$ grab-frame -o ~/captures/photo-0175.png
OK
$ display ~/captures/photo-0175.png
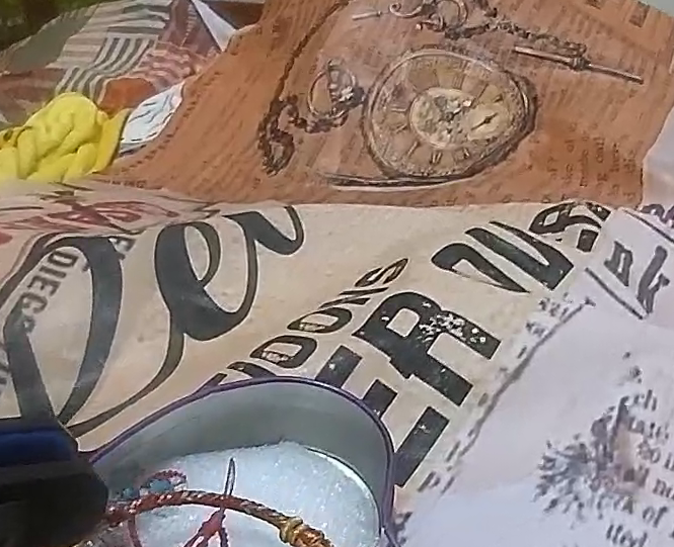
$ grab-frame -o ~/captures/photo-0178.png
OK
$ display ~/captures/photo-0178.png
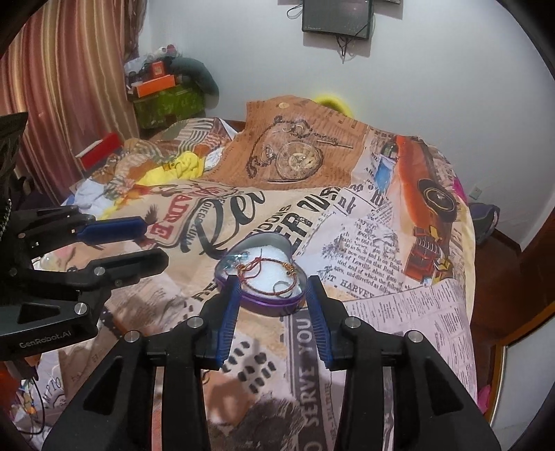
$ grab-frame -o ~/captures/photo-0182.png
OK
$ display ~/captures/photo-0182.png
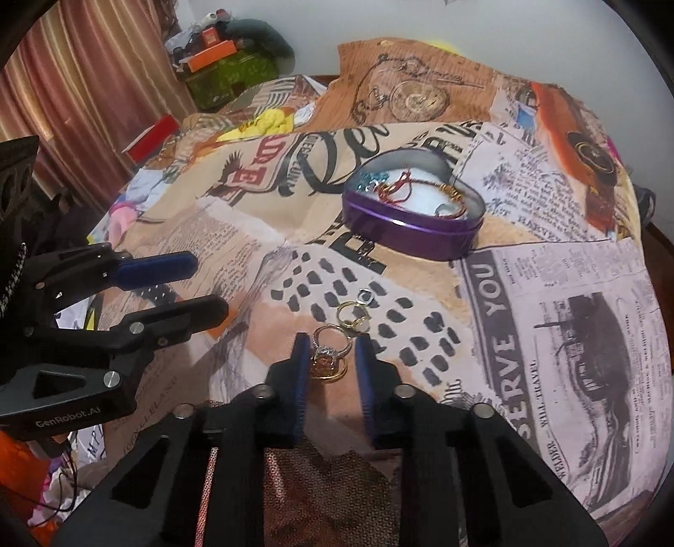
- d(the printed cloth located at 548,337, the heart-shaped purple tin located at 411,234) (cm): 11.7
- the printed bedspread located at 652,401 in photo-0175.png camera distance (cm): 18.8
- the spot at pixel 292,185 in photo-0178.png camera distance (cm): 51.9
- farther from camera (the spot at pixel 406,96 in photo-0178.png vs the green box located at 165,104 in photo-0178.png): green box located at 165,104 in photo-0178.png
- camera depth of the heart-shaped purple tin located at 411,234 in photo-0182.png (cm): 16.0
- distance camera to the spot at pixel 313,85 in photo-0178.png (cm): 115.0
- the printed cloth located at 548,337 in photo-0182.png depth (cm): 11.9
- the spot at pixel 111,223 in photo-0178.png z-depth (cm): 12.8
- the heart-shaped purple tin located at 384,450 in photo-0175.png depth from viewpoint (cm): 14.7
